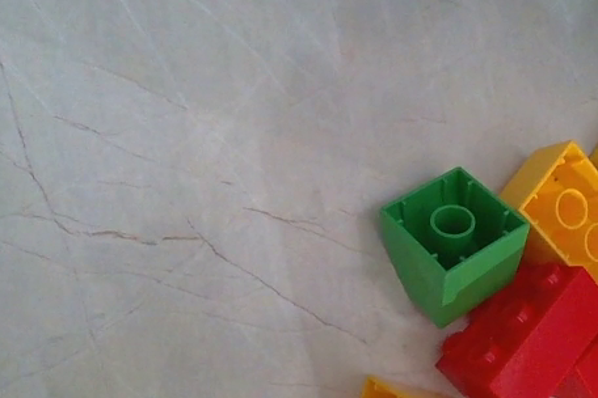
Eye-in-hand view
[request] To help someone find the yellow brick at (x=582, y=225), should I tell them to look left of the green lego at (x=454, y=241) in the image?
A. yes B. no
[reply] B
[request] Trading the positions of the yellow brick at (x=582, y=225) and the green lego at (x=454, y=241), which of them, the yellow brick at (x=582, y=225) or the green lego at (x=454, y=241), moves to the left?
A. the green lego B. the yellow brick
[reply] B
